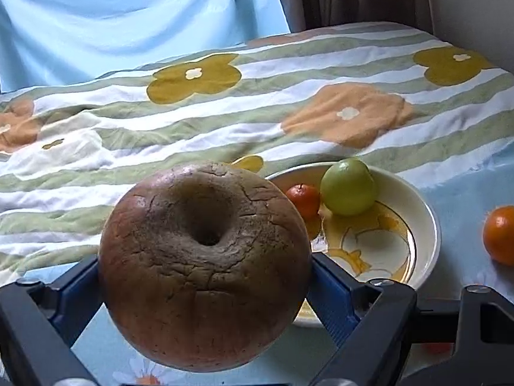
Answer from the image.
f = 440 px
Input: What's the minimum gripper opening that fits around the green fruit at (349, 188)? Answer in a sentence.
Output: Width-wise, the green fruit at (349, 188) comes in at 5.4 centimeters.
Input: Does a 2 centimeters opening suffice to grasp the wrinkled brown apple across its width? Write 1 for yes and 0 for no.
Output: 0
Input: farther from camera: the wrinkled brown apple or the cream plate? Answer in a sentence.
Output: Of the wrinkled brown apple and the cream plate, the camera is farther from the cream plate.
